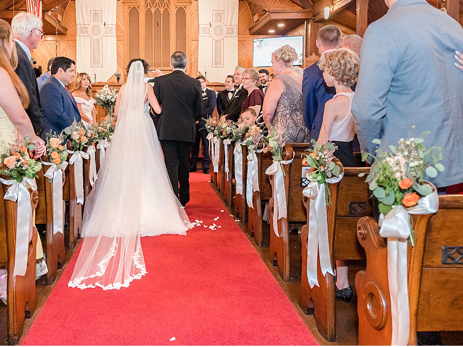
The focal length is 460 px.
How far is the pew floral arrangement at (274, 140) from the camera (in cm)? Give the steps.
Edges: (279, 124), (273, 161)
True span ≈ 27.7 cm
Span in the image = sqrt((279 - 273)^2 + (161 - 124)^2) = 37 px
Distance from the camera = focal length * true span / span in the image = 460 * 27.7 / 37 = 344.4 cm
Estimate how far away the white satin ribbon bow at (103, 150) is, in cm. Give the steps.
Edges: (107, 141), (100, 167)
True span ≈ 34.4 cm
Span in the image = sqrt((107 - 100)^2 + (167 - 141)^2) = 27 px
Distance from the camera = focal length * true span / span in the image = 460 * 34.4 / 27 = 586.1 cm
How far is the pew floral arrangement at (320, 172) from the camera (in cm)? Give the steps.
Edges: (316, 141), (328, 204)
True span ≈ 35.4 cm
Span in the image = sqrt((328 - 316)^2 + (204 - 141)^2) = 64 px
Distance from the camera = focal length * true span / span in the image = 460 * 35.4 / 64 = 254.4 cm
